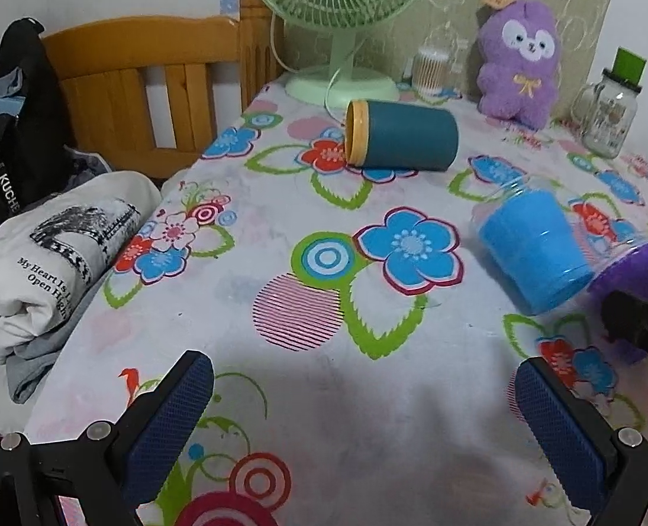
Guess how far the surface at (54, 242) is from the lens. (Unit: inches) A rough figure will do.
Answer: 14 inches
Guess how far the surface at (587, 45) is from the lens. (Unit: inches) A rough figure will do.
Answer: 17 inches
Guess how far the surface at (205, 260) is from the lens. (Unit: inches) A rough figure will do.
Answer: 10 inches
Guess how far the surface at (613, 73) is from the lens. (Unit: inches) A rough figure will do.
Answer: 14 inches
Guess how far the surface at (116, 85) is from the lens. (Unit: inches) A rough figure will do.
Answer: 24 inches
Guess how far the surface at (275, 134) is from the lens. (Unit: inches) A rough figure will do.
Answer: 16 inches
